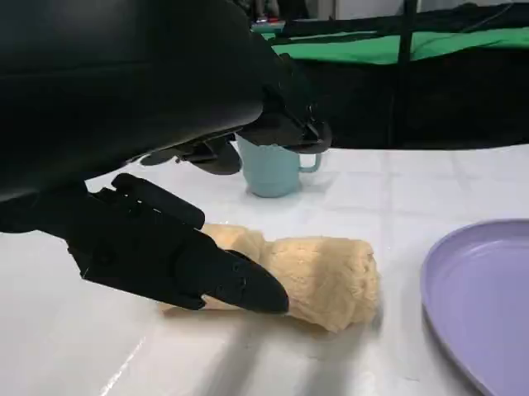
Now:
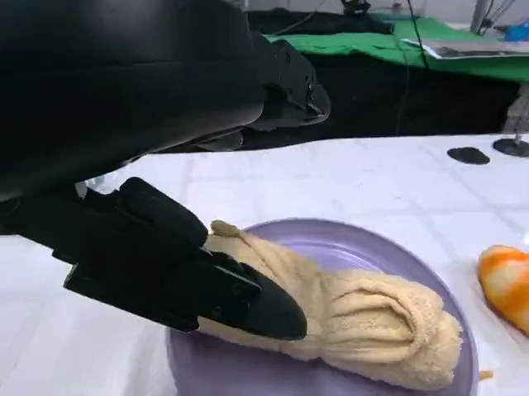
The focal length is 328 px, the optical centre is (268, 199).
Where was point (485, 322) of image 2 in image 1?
out of view
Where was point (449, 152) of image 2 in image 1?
out of view
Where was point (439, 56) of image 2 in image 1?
out of view
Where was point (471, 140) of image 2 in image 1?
out of view
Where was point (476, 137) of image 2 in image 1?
out of view
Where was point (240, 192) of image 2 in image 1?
[453, 188]
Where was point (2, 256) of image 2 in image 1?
[244, 219]
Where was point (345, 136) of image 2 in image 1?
out of view
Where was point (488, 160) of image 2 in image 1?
out of view
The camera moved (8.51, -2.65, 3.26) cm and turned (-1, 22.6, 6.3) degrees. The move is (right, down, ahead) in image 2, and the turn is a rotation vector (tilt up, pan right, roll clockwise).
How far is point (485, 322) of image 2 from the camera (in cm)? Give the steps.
Same point in image 1: out of view, so can't triangulate
Depth by eye ≈ 23.4 cm
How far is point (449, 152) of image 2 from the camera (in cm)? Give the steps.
Same point in image 1: out of view, so can't triangulate
Depth by eye ≈ 48.8 cm
